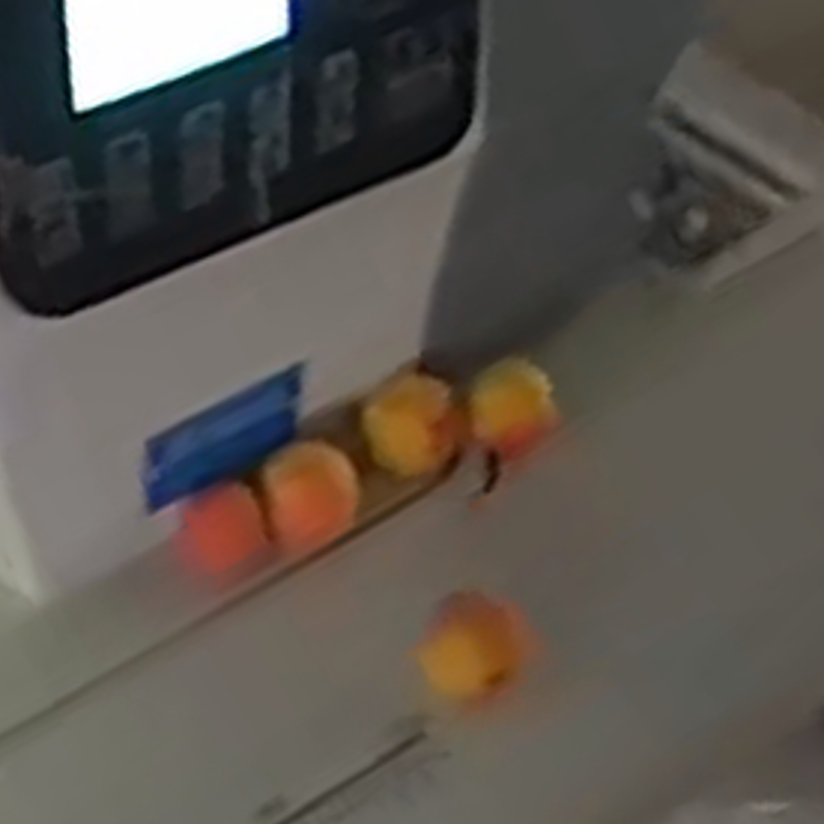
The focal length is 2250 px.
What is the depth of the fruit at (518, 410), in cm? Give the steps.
Edges: (512, 358), (512, 461)
Actual span ≈ 3.1 cm
Span in pixels = 461 - 358 = 103 px
Distance = focal length × actual span / span in pixels = 2250 × 3.1 / 103 = 67.7 cm
